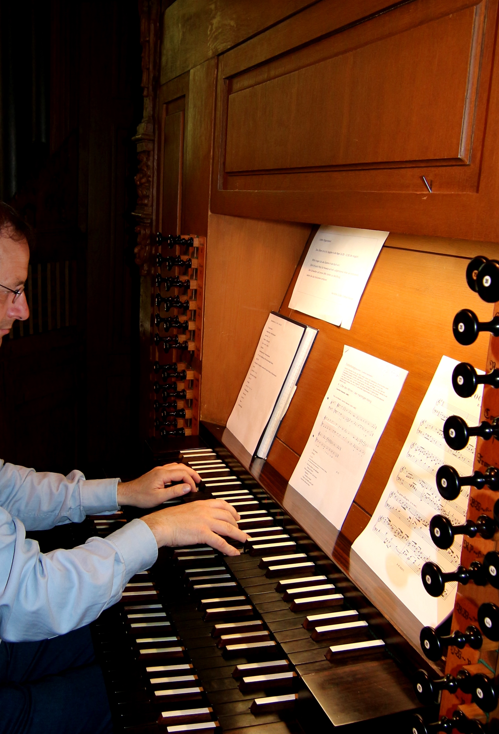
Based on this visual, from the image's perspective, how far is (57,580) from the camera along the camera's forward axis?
4.66 feet

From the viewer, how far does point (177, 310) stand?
9.61 feet

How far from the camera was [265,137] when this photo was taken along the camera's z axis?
6.92 ft

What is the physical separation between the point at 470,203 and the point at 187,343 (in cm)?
173

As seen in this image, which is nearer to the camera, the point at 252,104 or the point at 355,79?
the point at 355,79

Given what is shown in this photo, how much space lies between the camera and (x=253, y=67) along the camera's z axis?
2.22 m

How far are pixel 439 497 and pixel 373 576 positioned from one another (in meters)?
0.21

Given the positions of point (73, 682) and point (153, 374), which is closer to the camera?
point (73, 682)

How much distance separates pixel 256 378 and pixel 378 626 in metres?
1.11

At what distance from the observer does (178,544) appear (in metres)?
1.61

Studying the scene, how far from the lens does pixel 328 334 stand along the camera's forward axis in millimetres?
2079

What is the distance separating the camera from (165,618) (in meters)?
1.65

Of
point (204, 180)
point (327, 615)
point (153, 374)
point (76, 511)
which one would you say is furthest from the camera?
point (153, 374)

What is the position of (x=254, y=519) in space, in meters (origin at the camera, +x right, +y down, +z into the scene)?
(0.01, 0.38, 1.82)

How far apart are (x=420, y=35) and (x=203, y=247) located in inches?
55.9

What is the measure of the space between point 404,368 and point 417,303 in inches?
6.0

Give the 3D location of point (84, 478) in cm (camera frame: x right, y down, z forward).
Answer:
(-50, 34, 219)

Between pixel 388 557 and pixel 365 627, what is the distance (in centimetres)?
15

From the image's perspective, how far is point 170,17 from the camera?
309cm

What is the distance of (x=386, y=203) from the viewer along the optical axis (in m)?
1.43

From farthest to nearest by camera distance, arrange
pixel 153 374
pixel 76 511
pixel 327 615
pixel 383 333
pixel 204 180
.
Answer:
pixel 153 374 > pixel 204 180 > pixel 76 511 > pixel 383 333 > pixel 327 615

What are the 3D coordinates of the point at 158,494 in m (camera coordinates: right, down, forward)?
(-0.25, 0.35, 1.98)

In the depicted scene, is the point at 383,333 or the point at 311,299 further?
the point at 311,299
